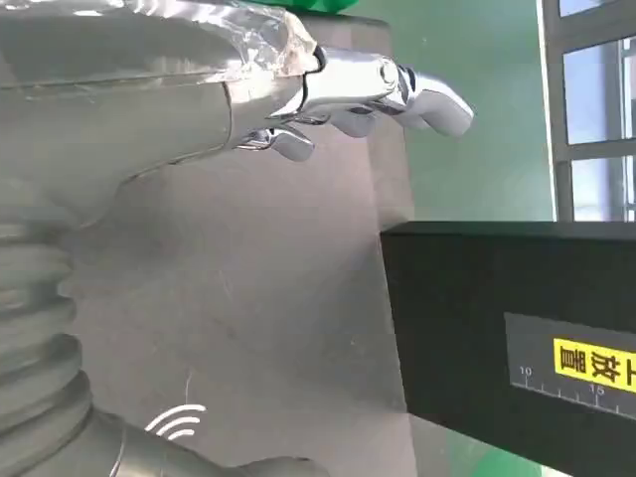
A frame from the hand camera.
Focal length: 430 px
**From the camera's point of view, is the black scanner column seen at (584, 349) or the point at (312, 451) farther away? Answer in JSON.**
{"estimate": "point at (312, 451)"}

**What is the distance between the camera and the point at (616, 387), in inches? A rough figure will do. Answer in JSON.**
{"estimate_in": 7}

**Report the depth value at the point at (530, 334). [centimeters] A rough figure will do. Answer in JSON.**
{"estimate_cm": 21}

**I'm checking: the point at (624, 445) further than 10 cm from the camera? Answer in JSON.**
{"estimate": true}

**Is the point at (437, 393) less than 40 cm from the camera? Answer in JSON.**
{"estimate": true}

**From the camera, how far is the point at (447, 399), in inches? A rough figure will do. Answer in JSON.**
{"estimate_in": 11}

